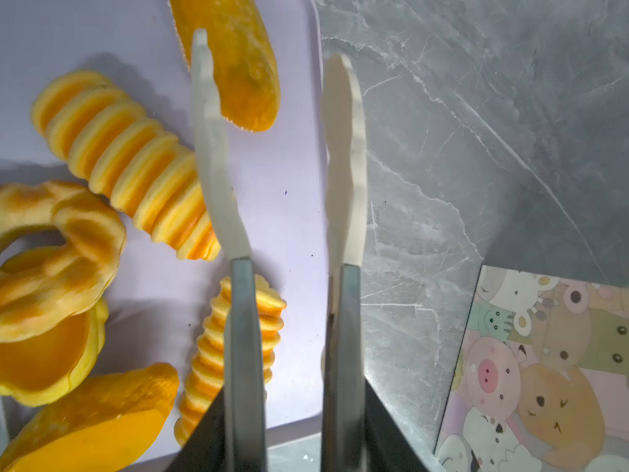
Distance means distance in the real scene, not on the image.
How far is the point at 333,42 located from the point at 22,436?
0.365 meters

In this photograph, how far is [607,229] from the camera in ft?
1.162

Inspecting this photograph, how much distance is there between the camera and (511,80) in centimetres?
30.1

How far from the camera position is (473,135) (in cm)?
29.2

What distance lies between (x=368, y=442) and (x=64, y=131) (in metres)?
0.224

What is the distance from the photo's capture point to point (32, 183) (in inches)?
7.16

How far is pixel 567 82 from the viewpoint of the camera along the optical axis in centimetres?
32.3

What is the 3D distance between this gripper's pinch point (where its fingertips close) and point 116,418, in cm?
13.9

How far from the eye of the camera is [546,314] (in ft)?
0.768

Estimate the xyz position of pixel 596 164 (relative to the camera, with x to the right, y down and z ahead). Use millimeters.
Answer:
(340, -80, 343)

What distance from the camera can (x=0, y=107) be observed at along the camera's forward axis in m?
0.175

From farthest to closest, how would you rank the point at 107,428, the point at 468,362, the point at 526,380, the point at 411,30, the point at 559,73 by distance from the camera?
the point at 559,73
the point at 468,362
the point at 411,30
the point at 526,380
the point at 107,428

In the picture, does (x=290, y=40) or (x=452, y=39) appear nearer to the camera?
(x=290, y=40)

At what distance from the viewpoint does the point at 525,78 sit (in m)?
0.306

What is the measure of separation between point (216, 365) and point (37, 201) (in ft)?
0.521

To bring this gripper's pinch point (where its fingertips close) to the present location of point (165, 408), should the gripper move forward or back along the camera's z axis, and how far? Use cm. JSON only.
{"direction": "forward", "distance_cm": 7.5}

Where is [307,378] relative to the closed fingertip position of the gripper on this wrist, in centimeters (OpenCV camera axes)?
(0.0, 7.6, 15.9)

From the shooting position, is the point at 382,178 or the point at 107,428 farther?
the point at 382,178

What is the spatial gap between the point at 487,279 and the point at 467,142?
13.8 centimetres

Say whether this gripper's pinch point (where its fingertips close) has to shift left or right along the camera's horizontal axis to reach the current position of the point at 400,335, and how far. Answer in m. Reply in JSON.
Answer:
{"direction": "right", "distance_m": 0.095}

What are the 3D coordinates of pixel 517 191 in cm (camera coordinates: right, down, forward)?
(22.7, -4.7, 31.3)

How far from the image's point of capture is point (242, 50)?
172 mm

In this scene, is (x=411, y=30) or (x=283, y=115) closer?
(x=283, y=115)

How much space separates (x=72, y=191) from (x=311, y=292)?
7.74 inches

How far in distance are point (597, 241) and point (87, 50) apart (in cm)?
56.2

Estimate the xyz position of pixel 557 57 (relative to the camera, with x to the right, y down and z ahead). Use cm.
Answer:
(27.2, -18.7, 31.7)

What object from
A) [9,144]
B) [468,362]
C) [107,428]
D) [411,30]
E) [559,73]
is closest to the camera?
[107,428]
